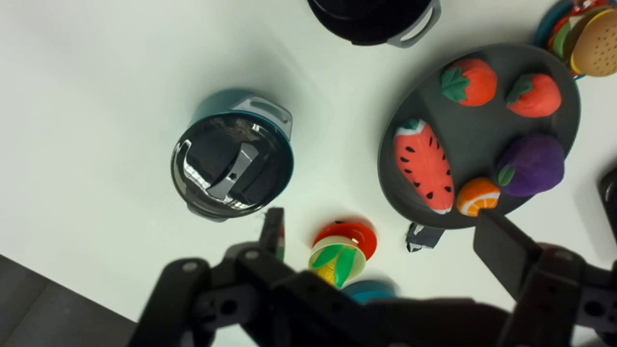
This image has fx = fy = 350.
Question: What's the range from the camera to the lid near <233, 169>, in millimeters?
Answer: 340 millimeters

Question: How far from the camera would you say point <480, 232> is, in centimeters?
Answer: 15.5 centimeters

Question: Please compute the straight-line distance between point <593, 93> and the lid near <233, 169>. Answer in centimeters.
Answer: 47.4 centimeters

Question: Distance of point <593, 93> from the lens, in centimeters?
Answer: 46.6 centimeters

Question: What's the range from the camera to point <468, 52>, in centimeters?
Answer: 37.3 centimeters

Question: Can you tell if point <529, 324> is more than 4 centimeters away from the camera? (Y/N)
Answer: Y

